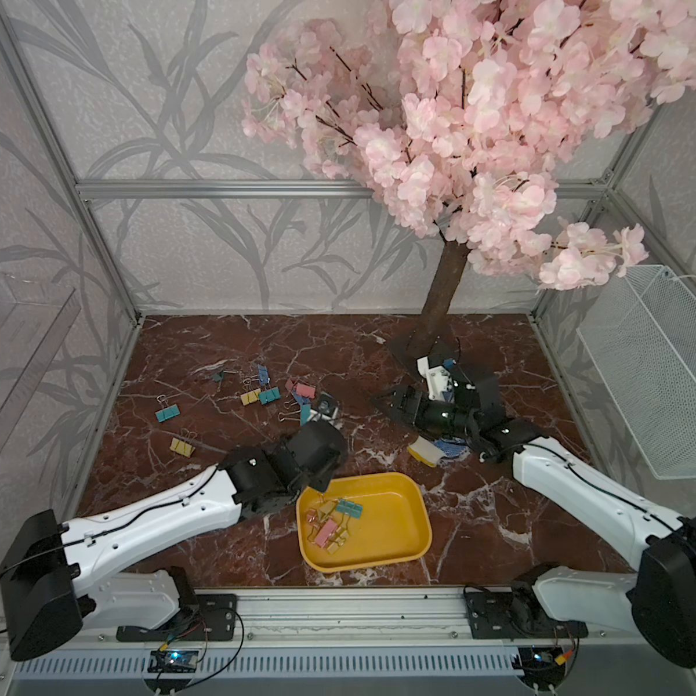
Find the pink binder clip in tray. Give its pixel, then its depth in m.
(323, 536), 0.801 m
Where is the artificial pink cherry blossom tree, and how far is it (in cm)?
(448, 121), 48.1 cm
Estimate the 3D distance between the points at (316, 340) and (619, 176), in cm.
78.5
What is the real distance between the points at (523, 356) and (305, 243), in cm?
65.0
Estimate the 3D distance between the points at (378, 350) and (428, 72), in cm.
77.2
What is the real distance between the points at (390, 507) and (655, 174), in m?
0.86
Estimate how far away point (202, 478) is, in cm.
50.7
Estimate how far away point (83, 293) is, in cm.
103.8
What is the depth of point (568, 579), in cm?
60.2
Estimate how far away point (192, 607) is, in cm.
64.8
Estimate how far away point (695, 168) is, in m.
0.77
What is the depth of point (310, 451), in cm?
55.3
